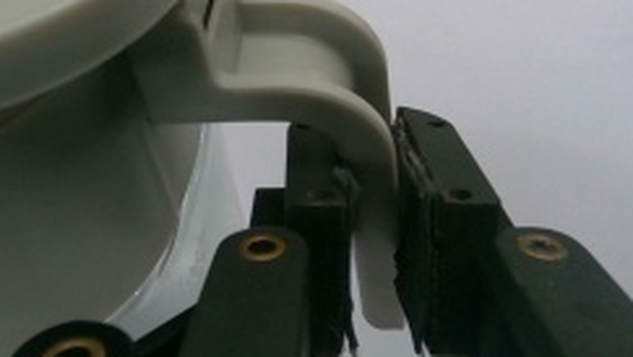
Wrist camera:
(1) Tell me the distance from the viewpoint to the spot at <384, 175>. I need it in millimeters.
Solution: Approximately 90 millimetres
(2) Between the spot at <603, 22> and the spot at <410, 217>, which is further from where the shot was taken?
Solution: The spot at <603, 22>
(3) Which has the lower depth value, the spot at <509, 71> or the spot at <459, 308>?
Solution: The spot at <459, 308>
